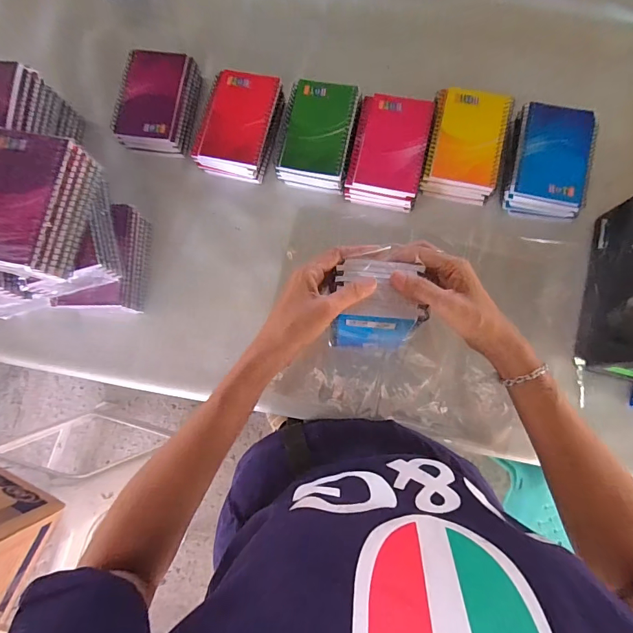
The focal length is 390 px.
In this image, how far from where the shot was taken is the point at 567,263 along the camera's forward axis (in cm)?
49.8

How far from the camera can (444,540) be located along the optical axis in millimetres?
243

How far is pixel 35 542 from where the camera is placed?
66.5 cm

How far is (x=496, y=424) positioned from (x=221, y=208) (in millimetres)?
453

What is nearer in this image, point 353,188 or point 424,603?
point 424,603

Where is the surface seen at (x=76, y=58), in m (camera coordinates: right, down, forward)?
(-0.345, -0.371, 0.562)

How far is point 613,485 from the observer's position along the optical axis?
0.315 metres

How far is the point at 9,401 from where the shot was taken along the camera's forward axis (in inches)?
48.86

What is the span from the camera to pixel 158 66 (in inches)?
20.46

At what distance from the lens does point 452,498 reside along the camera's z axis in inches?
11.38

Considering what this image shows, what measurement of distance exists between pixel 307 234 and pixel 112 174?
0.931ft

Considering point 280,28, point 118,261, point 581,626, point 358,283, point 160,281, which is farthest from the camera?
point 280,28

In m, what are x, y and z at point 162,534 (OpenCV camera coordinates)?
(-0.122, 0.173, 0.309)

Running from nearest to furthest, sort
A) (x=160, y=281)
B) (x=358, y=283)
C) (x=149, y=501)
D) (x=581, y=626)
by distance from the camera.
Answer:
(x=581, y=626) → (x=149, y=501) → (x=358, y=283) → (x=160, y=281)

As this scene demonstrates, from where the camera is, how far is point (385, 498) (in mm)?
295

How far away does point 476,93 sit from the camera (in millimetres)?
499

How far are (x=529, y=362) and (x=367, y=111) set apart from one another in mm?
364

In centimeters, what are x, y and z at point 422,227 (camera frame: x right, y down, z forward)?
(14.2, -12.0, 52.5)

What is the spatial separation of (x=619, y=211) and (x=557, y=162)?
9.2 cm

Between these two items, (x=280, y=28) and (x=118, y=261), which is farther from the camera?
(x=280, y=28)

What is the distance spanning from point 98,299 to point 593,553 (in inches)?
23.02

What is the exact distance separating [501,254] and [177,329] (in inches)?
17.21

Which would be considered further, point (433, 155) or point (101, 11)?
point (101, 11)
